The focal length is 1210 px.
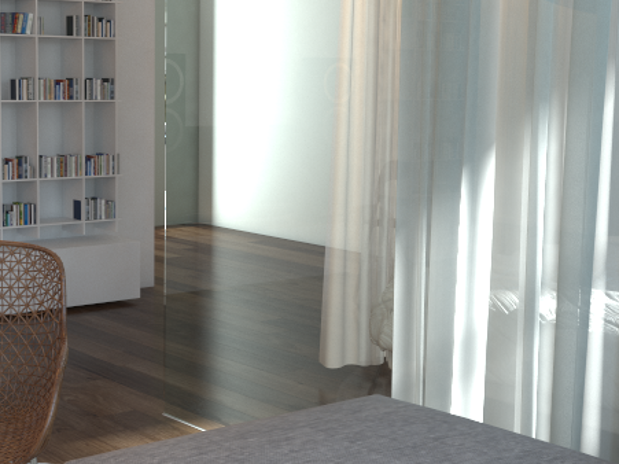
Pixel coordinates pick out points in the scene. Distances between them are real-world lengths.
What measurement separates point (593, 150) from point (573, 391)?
1.96 feet

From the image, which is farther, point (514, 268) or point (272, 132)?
point (272, 132)

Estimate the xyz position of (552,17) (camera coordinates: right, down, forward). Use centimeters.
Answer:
(59, -52, 296)

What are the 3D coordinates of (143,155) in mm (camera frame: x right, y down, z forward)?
(-938, -431, 6849)

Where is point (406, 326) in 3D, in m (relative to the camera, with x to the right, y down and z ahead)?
(0.27, 0.26, 3.43)

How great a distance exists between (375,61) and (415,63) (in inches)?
6.2

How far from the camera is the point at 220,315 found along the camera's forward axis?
13.5 ft

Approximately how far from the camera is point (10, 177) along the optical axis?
6.10 m

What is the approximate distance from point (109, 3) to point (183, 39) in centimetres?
240

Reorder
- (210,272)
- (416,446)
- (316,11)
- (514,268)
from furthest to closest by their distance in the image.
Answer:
(210,272) → (316,11) → (514,268) → (416,446)

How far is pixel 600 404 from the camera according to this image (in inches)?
116

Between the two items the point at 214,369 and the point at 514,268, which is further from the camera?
the point at 214,369

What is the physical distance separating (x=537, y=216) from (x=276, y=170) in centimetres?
104

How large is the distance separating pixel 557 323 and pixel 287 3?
53.3 inches

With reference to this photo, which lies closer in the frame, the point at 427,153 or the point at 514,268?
the point at 514,268

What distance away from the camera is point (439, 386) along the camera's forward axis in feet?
11.0

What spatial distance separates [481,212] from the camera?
3185mm

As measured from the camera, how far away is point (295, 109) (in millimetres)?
3733

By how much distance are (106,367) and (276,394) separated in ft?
4.62

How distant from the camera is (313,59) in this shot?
12.0 ft

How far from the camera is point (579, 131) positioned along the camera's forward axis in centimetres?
293

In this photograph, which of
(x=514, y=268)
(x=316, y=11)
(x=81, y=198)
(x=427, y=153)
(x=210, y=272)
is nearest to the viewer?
(x=514, y=268)

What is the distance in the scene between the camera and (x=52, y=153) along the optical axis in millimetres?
6480
